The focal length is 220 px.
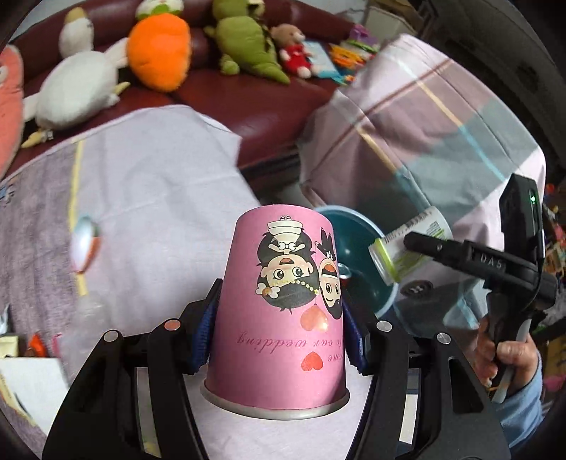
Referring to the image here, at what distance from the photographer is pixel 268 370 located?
65 mm

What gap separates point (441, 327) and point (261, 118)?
71.8 cm

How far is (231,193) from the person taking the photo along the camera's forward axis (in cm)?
29.6

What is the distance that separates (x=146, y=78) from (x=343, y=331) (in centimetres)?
83.0

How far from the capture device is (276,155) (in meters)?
0.616

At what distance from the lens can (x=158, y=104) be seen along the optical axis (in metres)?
0.506

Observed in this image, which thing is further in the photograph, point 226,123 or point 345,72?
point 345,72

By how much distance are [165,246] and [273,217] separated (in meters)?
0.184

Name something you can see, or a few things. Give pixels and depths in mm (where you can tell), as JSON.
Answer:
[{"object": "dark red sofa", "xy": [247, 92], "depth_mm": 608}, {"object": "bin", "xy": [353, 245], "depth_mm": 481}, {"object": "pink paper cup", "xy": [283, 311], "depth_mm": 77}, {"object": "pink checked cover", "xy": [442, 116], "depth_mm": 320}, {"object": "table", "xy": [159, 199], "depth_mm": 259}, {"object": "small carrot-print lid", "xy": [82, 248]}]

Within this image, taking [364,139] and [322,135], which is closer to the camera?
[364,139]

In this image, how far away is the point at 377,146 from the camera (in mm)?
402

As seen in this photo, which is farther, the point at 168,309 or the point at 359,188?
the point at 359,188

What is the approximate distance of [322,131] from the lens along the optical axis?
48.1cm

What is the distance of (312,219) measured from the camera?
10.4 centimetres

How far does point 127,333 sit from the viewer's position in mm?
169

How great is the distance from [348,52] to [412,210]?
4.010 ft

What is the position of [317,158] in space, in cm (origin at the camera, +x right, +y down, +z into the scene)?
(9.7, -17.1, 49.4)

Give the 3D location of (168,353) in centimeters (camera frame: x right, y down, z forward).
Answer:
(-3.7, 4.2, 5.9)
